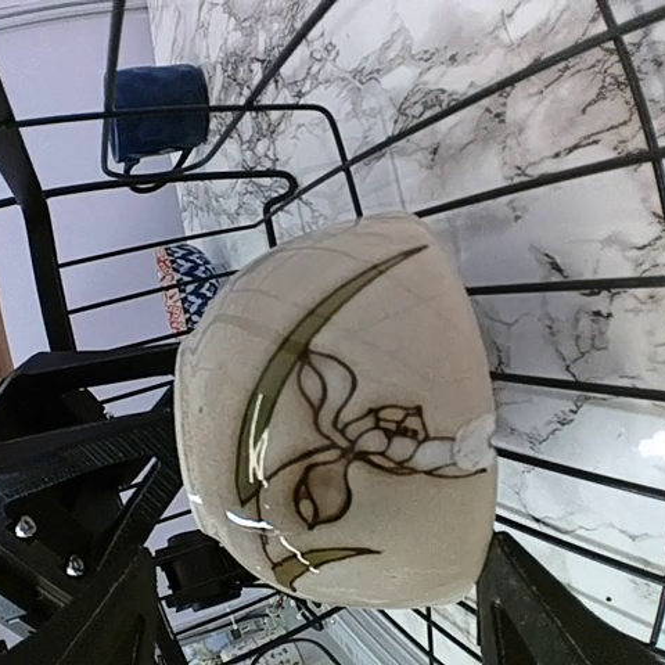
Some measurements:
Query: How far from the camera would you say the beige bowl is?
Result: 3.5 inches
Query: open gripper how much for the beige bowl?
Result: 2.6 inches
